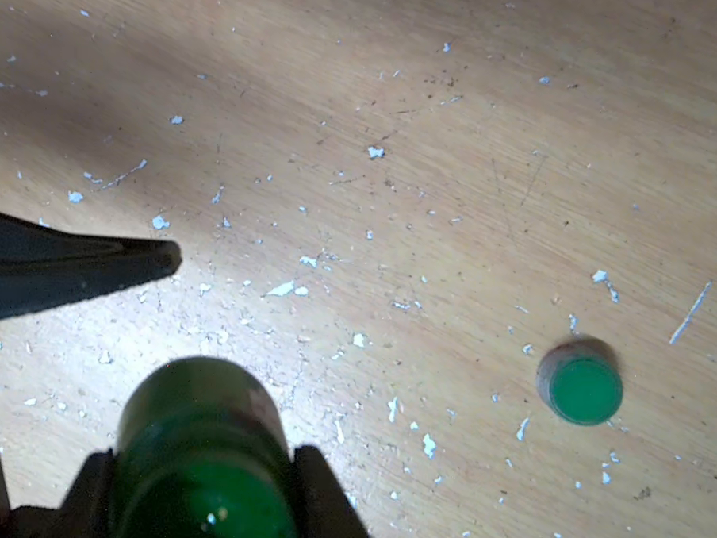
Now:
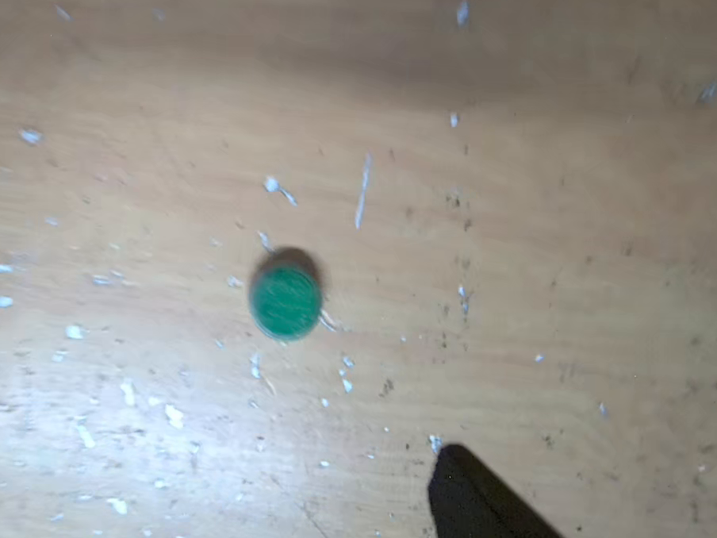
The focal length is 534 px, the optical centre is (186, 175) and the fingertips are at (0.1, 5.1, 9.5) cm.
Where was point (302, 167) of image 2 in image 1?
[636, 270]
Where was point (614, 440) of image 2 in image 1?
out of view
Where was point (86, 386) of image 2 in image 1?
[354, 389]
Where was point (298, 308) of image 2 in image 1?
[583, 395]
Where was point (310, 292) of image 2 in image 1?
[601, 385]
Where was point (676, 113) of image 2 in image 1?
out of view
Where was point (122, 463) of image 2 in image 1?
[365, 466]
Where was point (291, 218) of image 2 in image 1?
[607, 313]
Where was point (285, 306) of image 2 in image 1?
[571, 389]
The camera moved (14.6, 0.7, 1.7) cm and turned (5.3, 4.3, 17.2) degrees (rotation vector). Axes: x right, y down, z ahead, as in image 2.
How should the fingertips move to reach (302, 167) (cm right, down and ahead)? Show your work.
In image 1: (636, 270)
Lens distortion: small
Without the rotation = (636, 270) rotated by (-5.3, -4.3, -17.2) degrees = (590, 188)
Shift in x = 590 − 302 = 288 px
Pixels from centre = 590 − 186 = 404 px
Depth = (focal length × move right − pixels from centre × move ahead) / shift = (534 × 14.6 − 404 × 1.7) / 288 = (7796.4 − 686.8) / 288 = 7109.6 / 288 = 24.7 cm
Right of the camera = (x − centre x) × depth / focal length = (302 − 186) × 24.7 / 534 = 5.4 cm
Down from the camera = (y − centre y) × depth / focal length = (167 − 175) × 24.7 / 534 = -0.4 cm
Offset = (right, down, depth) − fingertips = (5.4, -0.4, 24.7) − (0.1, 5.1, 9.5) = (5.3, -5.5, 15.2) cm
Between the fingers? no
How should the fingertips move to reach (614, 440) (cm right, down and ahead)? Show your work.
In image 1: out of view, so can't triangulate
Depth ≈ 23.9 cm
Right of the camera ≈ 19.2 cm
Down from the camera ≈ 11.1 cm
Offset = (right, down, depth) − fingertips = (19.2, 11.1, 23.9) − (0.1, 5.1, 9.5) = (19.1, 6.0, 14.4) cm
Between the fingers? no
